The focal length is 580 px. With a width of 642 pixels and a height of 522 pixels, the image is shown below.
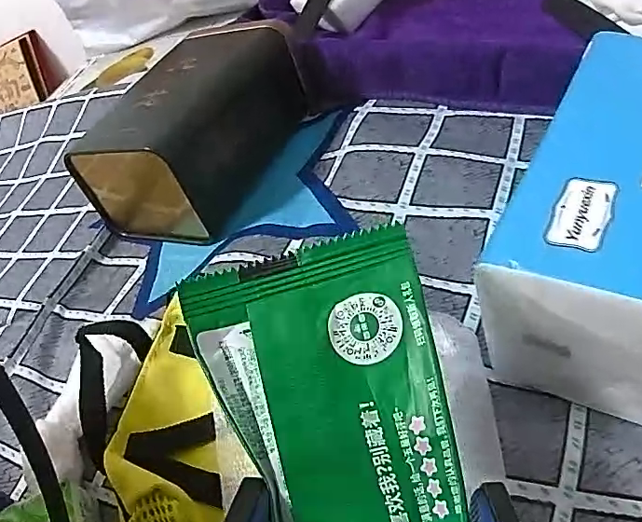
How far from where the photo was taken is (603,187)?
14.9cm

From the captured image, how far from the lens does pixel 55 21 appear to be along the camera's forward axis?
804 mm

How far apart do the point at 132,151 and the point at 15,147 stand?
297 mm

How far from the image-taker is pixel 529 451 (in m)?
0.16

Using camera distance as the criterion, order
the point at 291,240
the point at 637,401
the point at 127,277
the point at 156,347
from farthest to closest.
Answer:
1. the point at 127,277
2. the point at 291,240
3. the point at 156,347
4. the point at 637,401

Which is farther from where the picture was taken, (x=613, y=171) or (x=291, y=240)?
(x=291, y=240)

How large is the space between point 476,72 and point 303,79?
9.9 cm

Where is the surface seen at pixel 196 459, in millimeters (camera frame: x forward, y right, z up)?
(185, -44, -66)

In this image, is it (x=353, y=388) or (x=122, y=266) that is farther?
(x=122, y=266)

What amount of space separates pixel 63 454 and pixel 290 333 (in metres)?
0.14

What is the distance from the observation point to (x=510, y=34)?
0.34 metres

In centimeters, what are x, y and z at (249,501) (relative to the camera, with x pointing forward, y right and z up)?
(10.3, -1.5, -4.6)

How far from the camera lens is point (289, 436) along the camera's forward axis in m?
0.11

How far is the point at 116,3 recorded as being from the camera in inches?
20.13

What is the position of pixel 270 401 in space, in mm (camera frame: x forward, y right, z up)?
(118, -11, -29)

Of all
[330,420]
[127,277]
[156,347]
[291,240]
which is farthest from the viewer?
[127,277]

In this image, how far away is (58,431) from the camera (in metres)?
0.21

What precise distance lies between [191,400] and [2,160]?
39.6cm

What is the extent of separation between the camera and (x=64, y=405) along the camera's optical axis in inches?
8.51

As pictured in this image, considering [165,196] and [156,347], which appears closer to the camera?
[156,347]

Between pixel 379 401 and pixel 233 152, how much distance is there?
19.7 cm

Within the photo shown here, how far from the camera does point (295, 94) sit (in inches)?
12.66

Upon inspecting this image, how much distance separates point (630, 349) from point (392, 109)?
21.1cm
